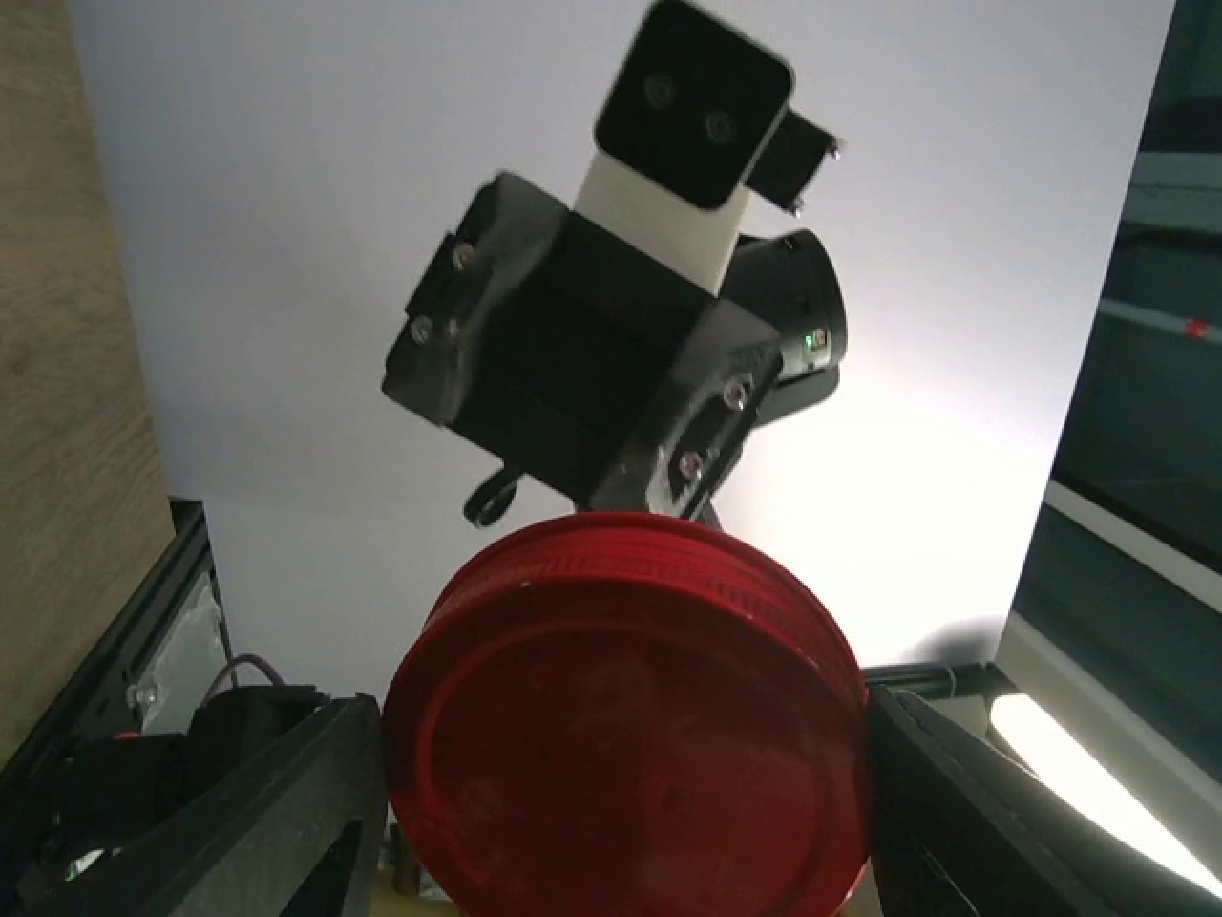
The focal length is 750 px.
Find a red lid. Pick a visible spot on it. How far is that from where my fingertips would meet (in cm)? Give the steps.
Where the fingertips would meet: at (623, 737), depth ≈ 9.5 cm
Red lid: at (625, 715), depth ≈ 8.6 cm
Ahead = object depth - fingertip depth = 8.6 - 9.5 = -0.9 cm
Right of the fingertips ≈ 0.0 cm
Down from the fingertips ≈ -0.6 cm
Total distance = √(ahead² + right² + down²) = √((-0.9)² + 0.0² + (-0.6)²) = 1.1 cm
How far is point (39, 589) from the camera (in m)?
0.441
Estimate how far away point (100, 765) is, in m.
0.436
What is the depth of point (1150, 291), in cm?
245.8
